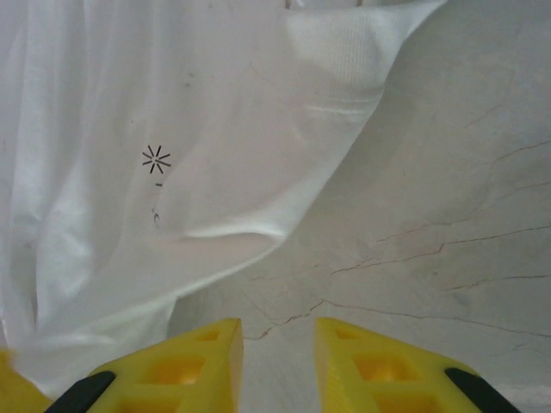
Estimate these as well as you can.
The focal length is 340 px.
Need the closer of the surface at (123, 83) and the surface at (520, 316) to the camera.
Pretty sure it's the surface at (520, 316).

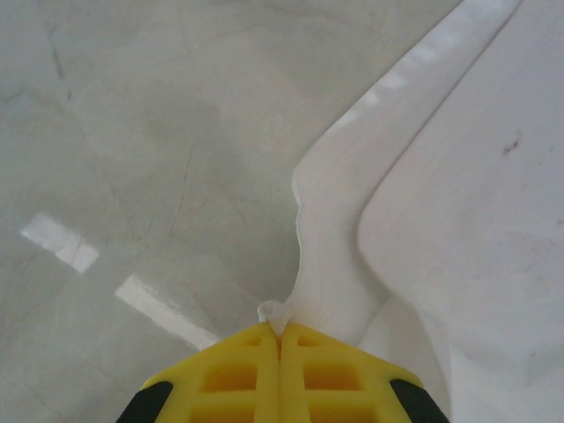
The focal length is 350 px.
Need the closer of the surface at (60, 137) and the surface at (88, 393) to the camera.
Pretty sure it's the surface at (60, 137).

